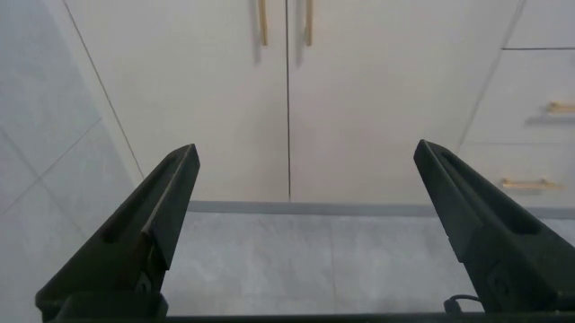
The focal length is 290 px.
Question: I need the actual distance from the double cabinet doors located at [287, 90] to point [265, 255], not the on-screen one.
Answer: 49.8 cm or so.

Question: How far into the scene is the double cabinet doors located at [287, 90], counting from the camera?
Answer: It's roughly 63.4 cm from the lens.

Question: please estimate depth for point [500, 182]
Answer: Estimated at 78.4 cm.

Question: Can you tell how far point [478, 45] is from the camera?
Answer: Somewhere near 55.1 cm.

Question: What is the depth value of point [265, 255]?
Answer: Looks like 86.8 cm.

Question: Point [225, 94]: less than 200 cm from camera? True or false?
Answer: True.

